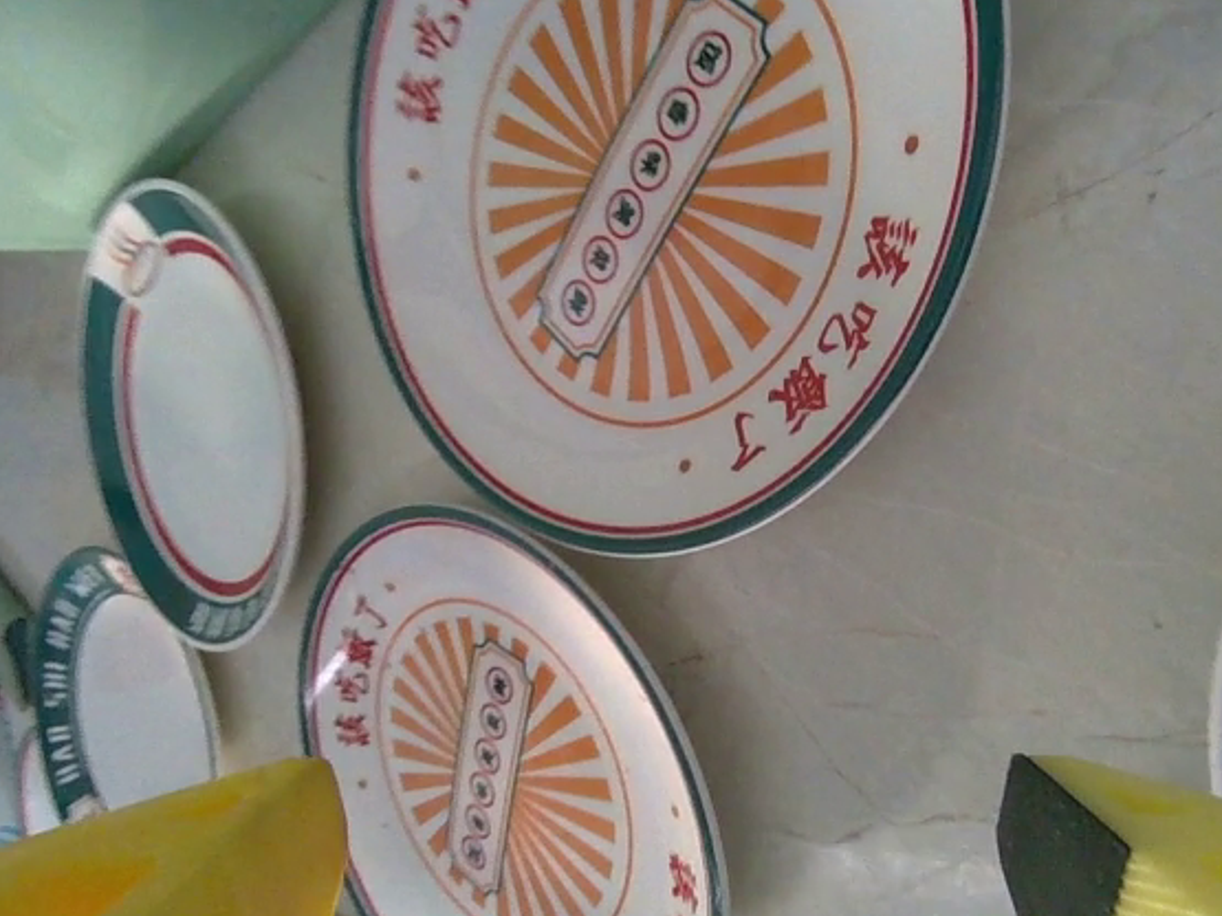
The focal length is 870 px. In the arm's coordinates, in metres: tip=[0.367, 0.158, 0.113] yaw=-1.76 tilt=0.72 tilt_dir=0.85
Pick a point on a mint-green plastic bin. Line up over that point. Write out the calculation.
Mint-green plastic bin: pixel (108, 53)
Spot straight below the gripper: (970, 604)
Gap right in the image ≈ -0.240 m
Gap up in the image ≈ 0.143 m
Image right, in the arm's axes = (cos(yaw), sin(yaw)) = (cos(-1.76), sin(-1.76)) = (-0.188, -0.982)
Image up, in the arm's axes = (-sin(yaw), cos(yaw)) = (0.982, -0.188)
Move = gap right × image right + gap up × image up = -0.240 × (-0.188, -0.982) + 0.143 × (0.982, -0.188) = (0.186, 0.209) m
New position = tip + move = (0.367, 0.158) + (0.186, 0.209) = (0.553, 0.367) m
Distance to move = √(0.186² + 0.209²) = 0.280 m
Already lined up (within 0.02 m)? 0.280 ≥ 0.02, so no
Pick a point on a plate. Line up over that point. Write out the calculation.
Plate: pixel (672, 188)
Spot straight below the gripper: (970, 604)
Gap right in the image ≈ -0.067 m
Gap up in the image ≈ 0.087 m
Image right, in the arm's axes = (cos(yaw), sin(yaw)) = (cos(-1.76), sin(-1.76)) = (-0.188, -0.982)
Image up, in the arm's axes = (-sin(yaw), cos(yaw)) = (0.982, -0.188)
Move = gap right × image right + gap up × image up = -0.067 × (-0.188, -0.982) + 0.087 × (0.982, -0.188) = (0.098, 0.049) m
New position = tip + move = (0.367, 0.158) + (0.098, 0.049) = (0.465, 0.207) m
Distance to move = √(0.098² + 0.049²) = 0.110 m
Already lined up (within 0.02 m)? 0.110 ≥ 0.02, so no
